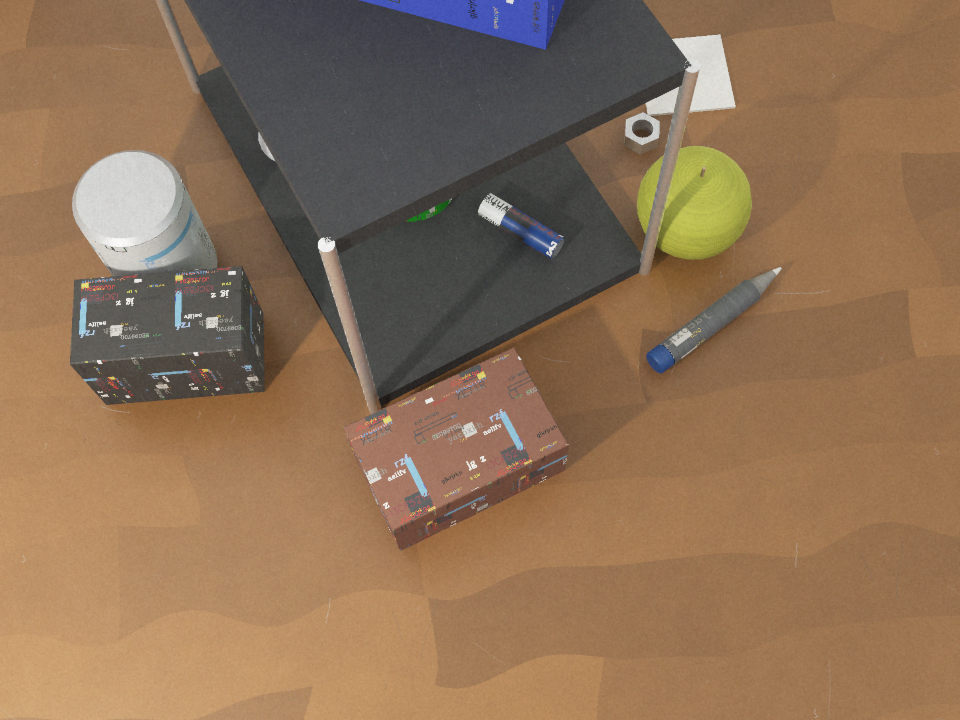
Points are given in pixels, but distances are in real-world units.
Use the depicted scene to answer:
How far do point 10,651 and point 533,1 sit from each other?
0.533 metres

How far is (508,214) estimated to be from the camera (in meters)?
0.866

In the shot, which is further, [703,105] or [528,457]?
[703,105]

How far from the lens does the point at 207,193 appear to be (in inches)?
36.07

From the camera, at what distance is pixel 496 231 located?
2.892ft

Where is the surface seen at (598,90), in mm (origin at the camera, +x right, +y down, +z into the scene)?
(64, -147, 649)

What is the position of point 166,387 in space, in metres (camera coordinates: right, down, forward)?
(-0.218, 0.019, 0.830)

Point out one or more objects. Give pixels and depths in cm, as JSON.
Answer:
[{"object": "battery", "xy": [521, 226], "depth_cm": 86.3}, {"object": "can", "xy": [141, 216], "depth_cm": 78.4}]

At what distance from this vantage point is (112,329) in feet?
2.584

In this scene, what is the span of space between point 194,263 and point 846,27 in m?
0.549

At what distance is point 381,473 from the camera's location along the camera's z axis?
0.768 m

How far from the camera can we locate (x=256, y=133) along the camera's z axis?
91.8cm

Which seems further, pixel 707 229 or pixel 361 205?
pixel 707 229

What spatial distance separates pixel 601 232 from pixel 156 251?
31.7cm

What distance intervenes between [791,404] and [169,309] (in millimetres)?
433

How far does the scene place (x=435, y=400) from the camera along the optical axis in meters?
0.786

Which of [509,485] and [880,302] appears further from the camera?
[880,302]

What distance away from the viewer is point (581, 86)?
2.134 ft
